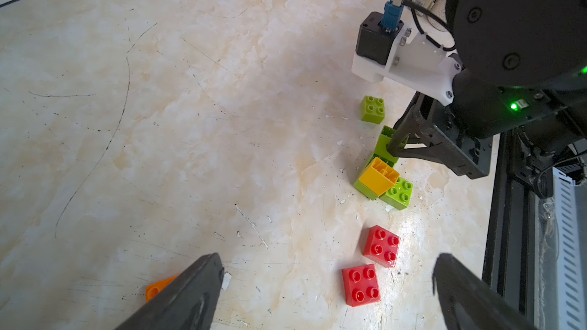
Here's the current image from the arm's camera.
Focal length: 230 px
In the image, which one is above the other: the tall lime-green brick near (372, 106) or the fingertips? The tall lime-green brick near (372, 106)
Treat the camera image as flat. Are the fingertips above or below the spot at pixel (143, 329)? Above
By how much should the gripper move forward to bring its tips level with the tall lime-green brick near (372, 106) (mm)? 261 millimetres
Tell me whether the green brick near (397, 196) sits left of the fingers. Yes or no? No
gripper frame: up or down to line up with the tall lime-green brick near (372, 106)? Down
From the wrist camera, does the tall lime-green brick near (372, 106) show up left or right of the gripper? Right
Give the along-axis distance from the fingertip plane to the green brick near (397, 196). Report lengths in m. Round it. 0.16 metres
